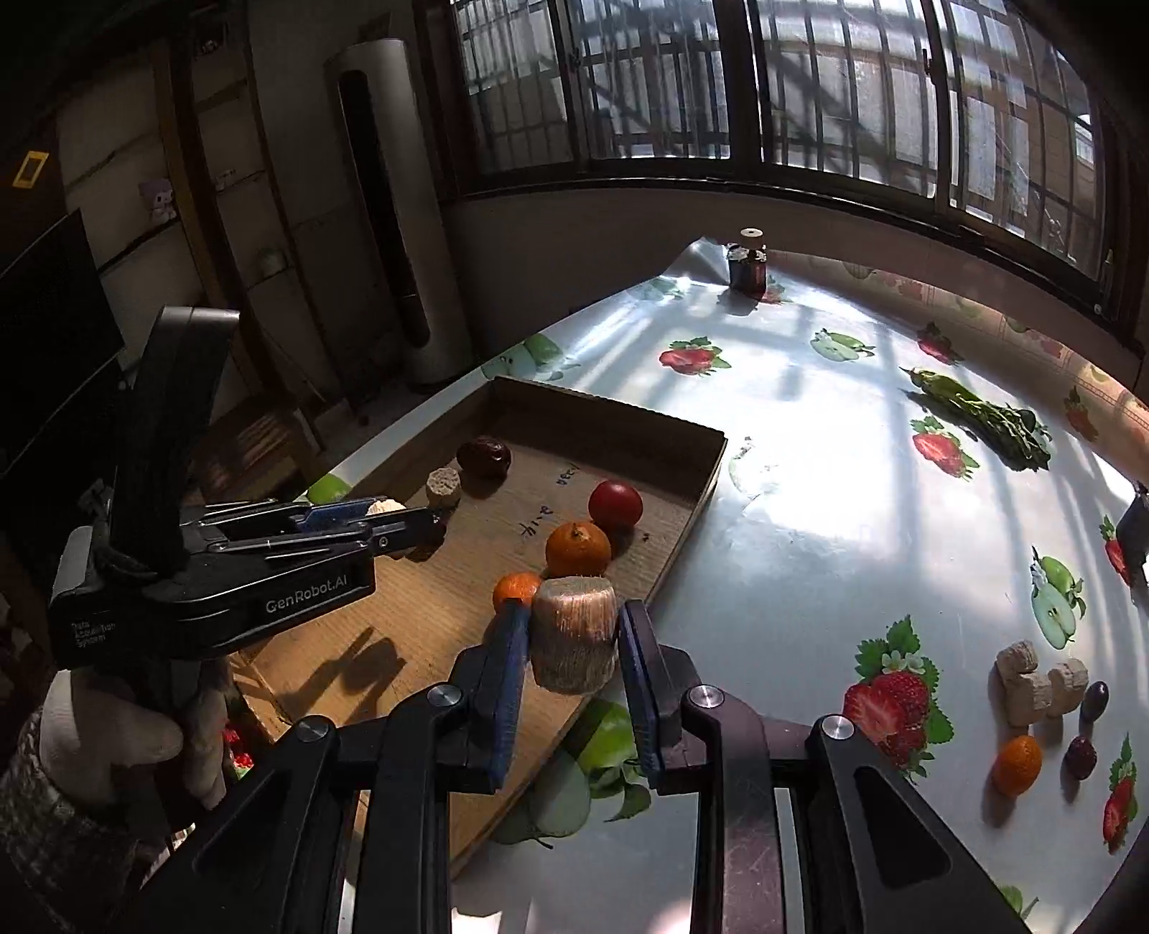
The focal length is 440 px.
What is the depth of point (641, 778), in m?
0.167
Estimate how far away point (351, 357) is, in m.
1.814
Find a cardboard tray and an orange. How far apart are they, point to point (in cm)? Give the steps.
Cardboard tray: at (345, 666), depth ~ 22.0 cm
Orange: at (576, 546), depth ~ 23.0 cm
Difference across the image ~ 15.3 cm
Depth difference = 23.0 - 22.0 = 1.0 cm
Total distance = sqrt(difference across the image**2 + depth difference**2) = sqrt(15.3**2 + 1.0**2) = 15.3 cm
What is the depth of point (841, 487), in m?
0.272
